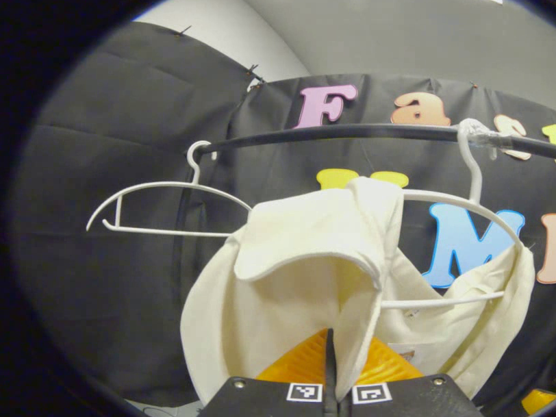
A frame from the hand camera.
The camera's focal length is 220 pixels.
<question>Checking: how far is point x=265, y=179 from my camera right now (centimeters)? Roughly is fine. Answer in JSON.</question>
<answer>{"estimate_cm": 99}</answer>
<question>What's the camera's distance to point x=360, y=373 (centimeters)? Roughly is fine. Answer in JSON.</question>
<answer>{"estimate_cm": 7}</answer>
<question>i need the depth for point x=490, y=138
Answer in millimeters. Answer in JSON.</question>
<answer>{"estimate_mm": 134}</answer>
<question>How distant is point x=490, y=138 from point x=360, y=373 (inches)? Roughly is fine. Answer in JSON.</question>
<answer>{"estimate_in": 10}</answer>
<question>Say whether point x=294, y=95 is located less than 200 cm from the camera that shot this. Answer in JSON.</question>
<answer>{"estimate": true}</answer>
